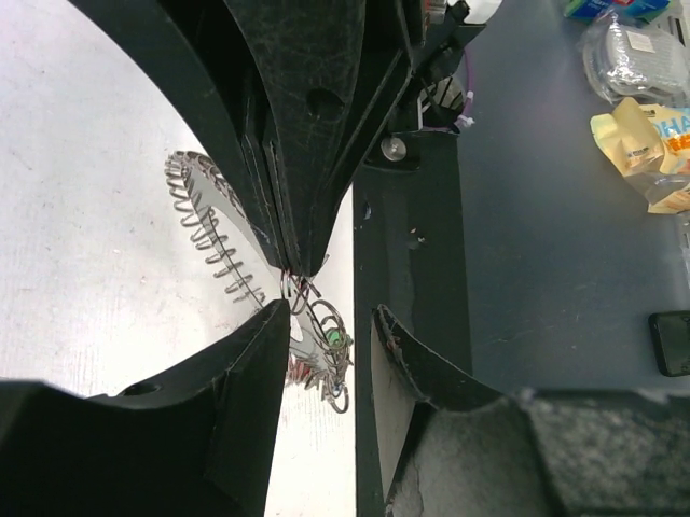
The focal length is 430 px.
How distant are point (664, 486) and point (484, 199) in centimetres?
49.9

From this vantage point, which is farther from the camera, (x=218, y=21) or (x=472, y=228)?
(x=472, y=228)

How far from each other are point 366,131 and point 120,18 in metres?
0.07

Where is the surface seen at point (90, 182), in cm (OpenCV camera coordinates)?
(-22.0, -7.0, 36.6)

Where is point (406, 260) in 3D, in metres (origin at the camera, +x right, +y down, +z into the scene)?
(0.067, -0.003, 0.447)

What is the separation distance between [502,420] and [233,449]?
60 mm

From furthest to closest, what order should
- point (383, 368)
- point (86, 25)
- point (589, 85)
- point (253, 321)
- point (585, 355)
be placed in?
1. point (589, 85)
2. point (585, 355)
3. point (86, 25)
4. point (253, 321)
5. point (383, 368)

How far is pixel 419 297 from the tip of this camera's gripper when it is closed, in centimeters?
30.5

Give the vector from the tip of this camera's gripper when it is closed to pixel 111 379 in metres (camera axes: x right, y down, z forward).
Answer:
(-0.182, 0.077, 0.191)

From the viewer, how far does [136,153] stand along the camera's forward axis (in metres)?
0.38

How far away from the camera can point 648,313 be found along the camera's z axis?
54.6 cm

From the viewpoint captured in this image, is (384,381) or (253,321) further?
(253,321)

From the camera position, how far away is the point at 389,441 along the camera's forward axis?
0.08 metres

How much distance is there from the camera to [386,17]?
0.10 m

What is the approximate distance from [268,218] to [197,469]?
0.257ft

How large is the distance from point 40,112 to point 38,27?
8.4cm

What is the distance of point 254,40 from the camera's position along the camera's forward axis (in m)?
0.07

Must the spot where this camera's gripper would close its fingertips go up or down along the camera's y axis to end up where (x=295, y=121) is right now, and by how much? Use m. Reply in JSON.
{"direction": "up", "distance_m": 0.047}

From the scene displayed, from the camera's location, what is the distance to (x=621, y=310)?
53.2 centimetres

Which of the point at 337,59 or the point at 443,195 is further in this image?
the point at 443,195

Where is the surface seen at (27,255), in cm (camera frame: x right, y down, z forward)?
(-25.5, -0.6, 33.9)

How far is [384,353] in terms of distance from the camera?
98mm

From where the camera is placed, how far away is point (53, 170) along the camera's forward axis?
0.36 metres

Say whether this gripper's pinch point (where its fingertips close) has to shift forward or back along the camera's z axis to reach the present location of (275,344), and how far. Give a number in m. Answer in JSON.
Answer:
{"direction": "back", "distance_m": 0.029}

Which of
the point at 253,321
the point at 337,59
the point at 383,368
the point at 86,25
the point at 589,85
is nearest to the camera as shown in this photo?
the point at 337,59

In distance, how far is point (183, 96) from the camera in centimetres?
9.5

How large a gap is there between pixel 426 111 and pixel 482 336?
0.27m
